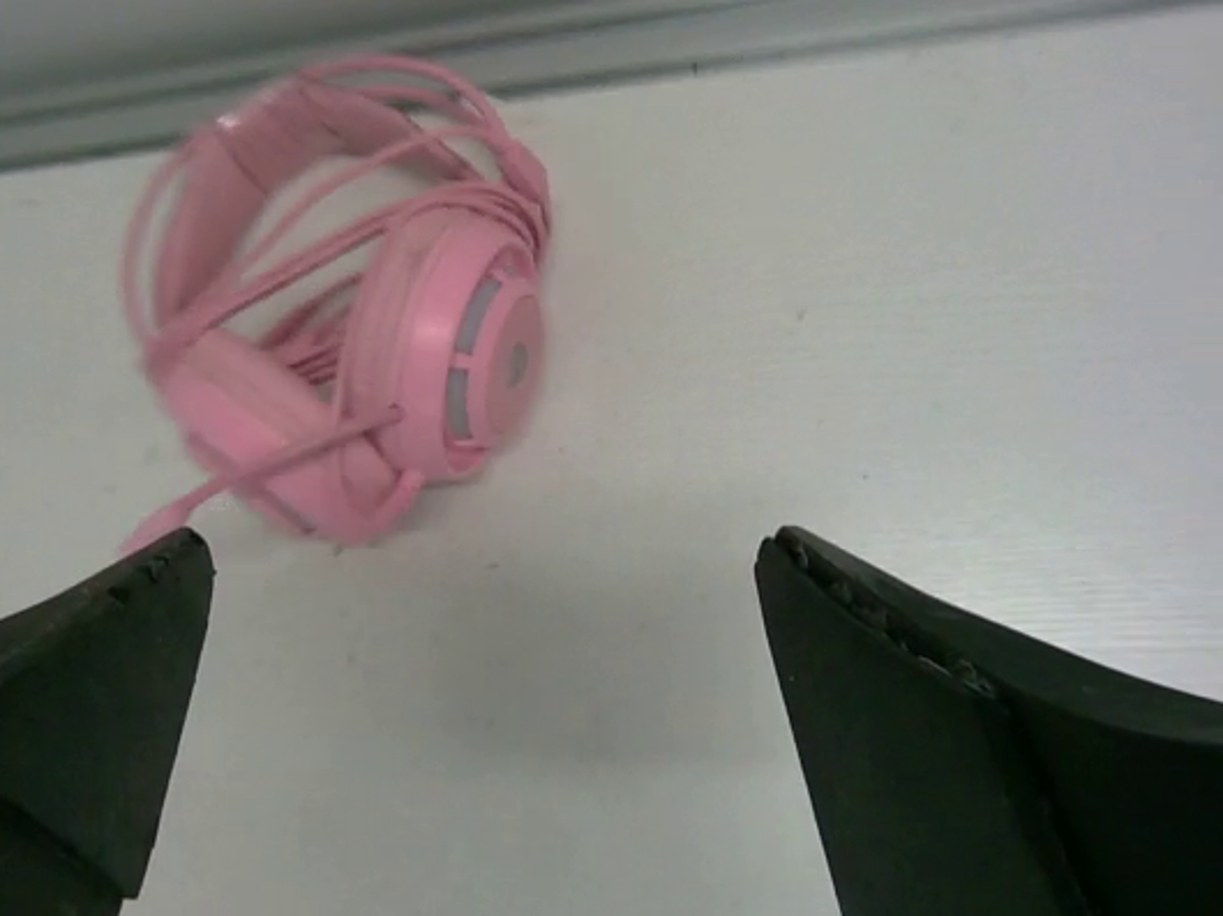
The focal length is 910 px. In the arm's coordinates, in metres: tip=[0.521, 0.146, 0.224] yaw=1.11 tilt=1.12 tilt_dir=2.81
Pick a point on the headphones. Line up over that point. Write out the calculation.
Headphones: at (384, 388)
Where the gripper would land: (636, 609)
Error right in the picture ≈ -0.070 m
Error up in the picture ≈ 0.069 m
Picture right, in the arm's axes = (cos(yaw), sin(yaw)) = (cos(1.11), sin(1.11)) = (0.445, 0.896)
Picture up, in the arm's axes = (-sin(yaw), cos(yaw)) = (-0.896, 0.445)
Move = error right × picture right + error up × picture up = -0.070 × (0.445, 0.896) + 0.069 × (-0.896, 0.445) = (-0.093, -0.032) m
New position = tip + move = (0.521, 0.146) + (-0.093, -0.032) = (0.428, 0.114) m
Distance to move = √((-0.093)² + (-0.032)²) = 0.098 m
Lined up to begin with (within 0.02 m)? 0.098 ≥ 0.02, so no
